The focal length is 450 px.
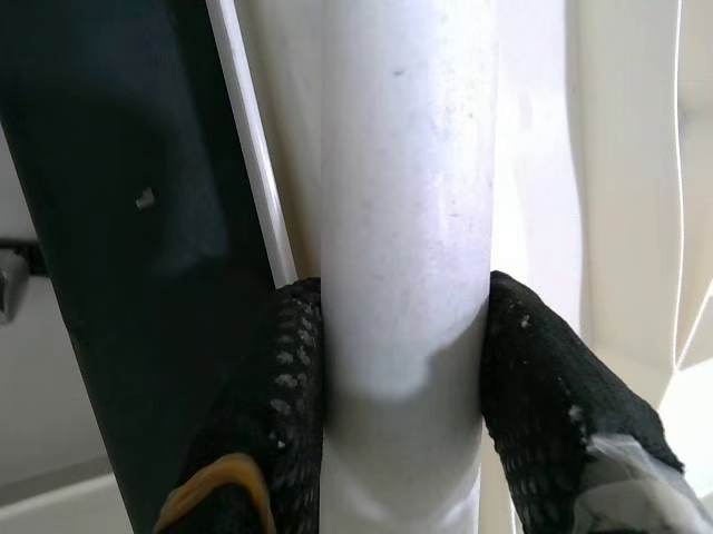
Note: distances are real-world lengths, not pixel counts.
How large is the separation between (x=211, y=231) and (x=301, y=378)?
0.081 metres

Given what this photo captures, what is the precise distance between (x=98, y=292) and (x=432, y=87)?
4.49 inches

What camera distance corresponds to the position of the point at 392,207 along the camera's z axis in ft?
0.239

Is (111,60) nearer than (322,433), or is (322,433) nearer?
(322,433)

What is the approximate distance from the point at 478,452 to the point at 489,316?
0.030 meters

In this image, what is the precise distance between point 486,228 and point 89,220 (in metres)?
0.112

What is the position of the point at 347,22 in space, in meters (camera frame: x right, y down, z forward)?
(-0.002, -0.039, 0.072)

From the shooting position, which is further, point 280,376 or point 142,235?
point 142,235

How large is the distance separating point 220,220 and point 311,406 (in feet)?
0.269

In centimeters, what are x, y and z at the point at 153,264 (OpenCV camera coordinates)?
(-6.1, 0.0, 13.5)

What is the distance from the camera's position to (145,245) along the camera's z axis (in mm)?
133

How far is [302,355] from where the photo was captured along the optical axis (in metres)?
0.071

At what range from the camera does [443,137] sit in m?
0.072

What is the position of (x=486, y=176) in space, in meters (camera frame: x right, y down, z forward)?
(0.023, -0.015, 0.078)

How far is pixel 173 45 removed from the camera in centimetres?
12.4

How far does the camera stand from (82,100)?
123mm

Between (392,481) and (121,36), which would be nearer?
(392,481)

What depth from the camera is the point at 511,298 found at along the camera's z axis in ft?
0.264

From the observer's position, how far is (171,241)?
0.134 meters

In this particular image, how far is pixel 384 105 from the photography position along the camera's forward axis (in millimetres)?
71

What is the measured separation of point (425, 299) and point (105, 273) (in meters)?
0.103
